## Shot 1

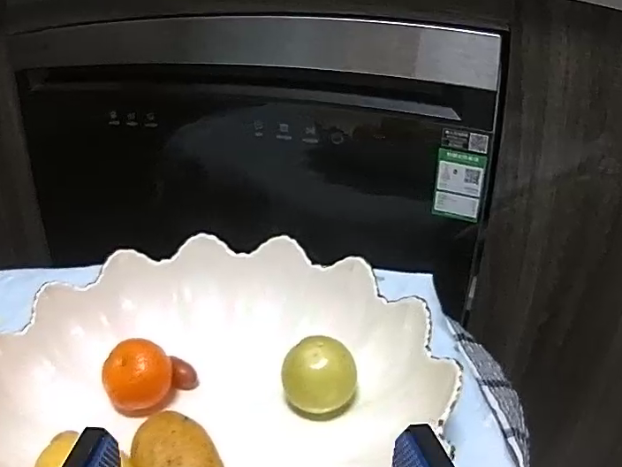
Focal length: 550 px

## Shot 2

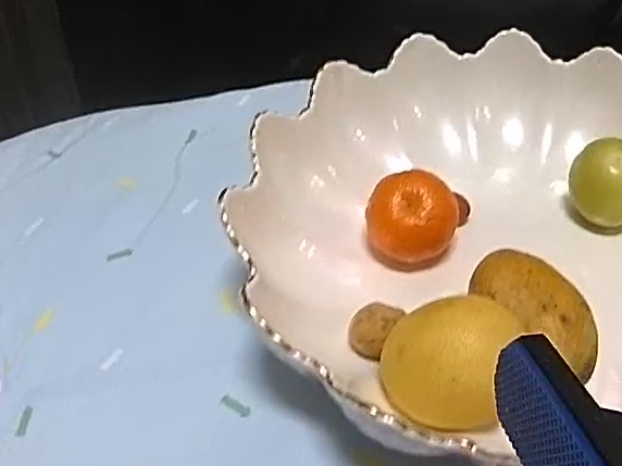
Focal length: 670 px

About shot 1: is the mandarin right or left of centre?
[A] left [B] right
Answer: A
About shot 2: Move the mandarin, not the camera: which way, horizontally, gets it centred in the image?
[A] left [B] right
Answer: A
